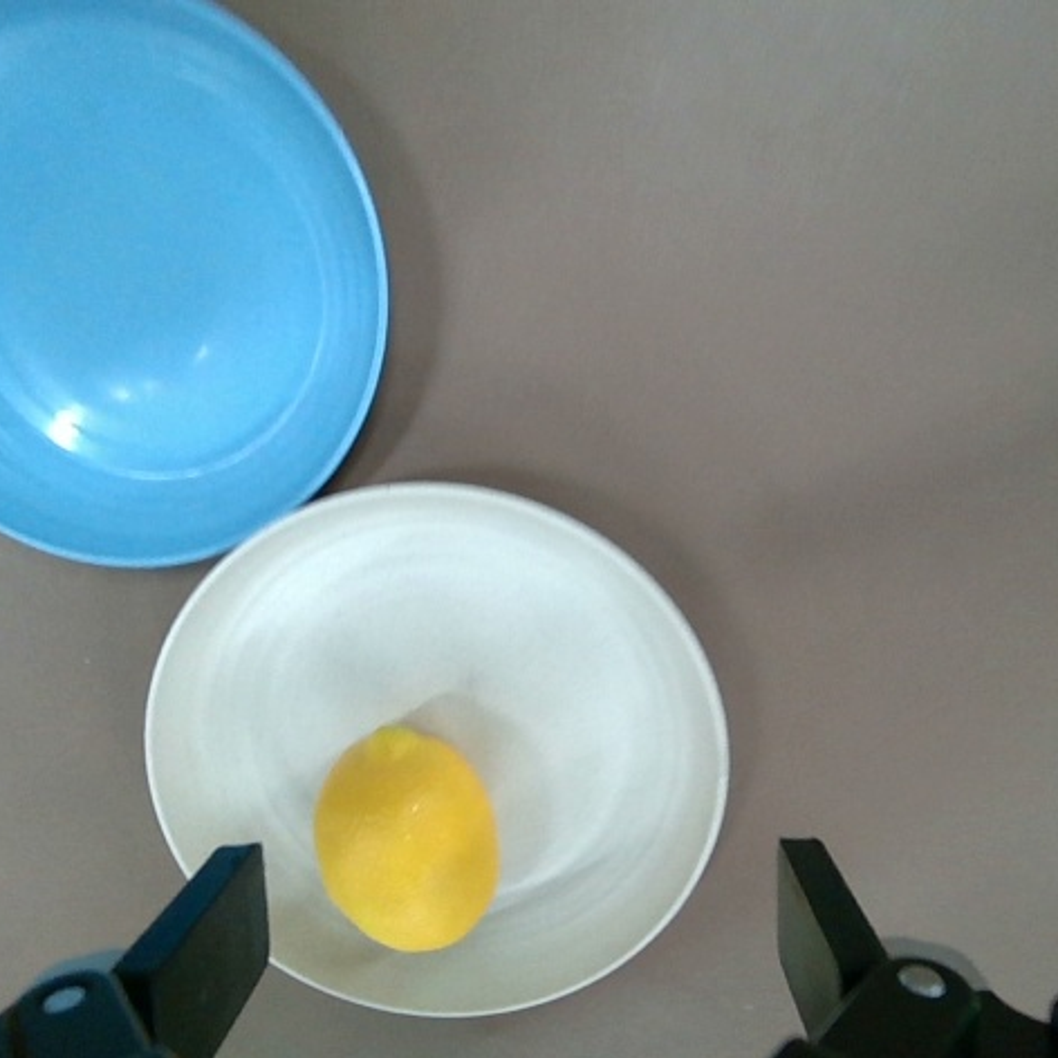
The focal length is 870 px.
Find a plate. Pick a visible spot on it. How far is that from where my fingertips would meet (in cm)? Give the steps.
Where the fingertips would meet: pixel (522, 857), depth ≈ 16.4 cm
Plate: pixel (467, 615), depth ≈ 33.7 cm
Forward = object depth - fingertip depth = 33.7 - 16.4 = 17.3 cm
Right of the fingertips ≈ -3.3 cm
Down from the fingertips ≈ -3.1 cm
Total distance = sqrt(forward^2 + right^2 + down^2) = sqrt(17.3^2 + (-3.3)^2 + (-3.1)^2) = 17.9 cm
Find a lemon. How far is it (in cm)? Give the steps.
Location: (406, 839)
Edges: (384, 728), (428, 950)
Size in pixels = sqrt((428 - 384)^2 + (950 - 728)^2) = 226 px
Real size ≈ 8.1 cm
Distance from the camera = focal length * real size / size in pixels = 870 * 8.1 / 226 = 31.2 cm
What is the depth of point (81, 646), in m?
0.352
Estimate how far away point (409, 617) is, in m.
0.338
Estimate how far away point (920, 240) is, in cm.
30.9
